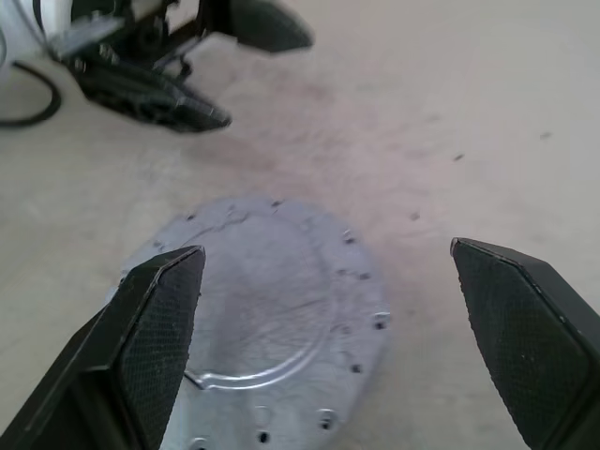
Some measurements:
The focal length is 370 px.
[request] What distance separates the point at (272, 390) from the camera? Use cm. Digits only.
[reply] 11.6
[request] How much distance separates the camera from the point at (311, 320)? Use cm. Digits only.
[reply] 12.9
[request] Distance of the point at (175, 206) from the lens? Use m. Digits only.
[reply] 0.196
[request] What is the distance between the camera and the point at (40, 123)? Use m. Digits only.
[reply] 0.241
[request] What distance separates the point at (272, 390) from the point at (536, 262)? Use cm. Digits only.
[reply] 8.3
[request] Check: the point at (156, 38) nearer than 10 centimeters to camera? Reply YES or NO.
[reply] NO
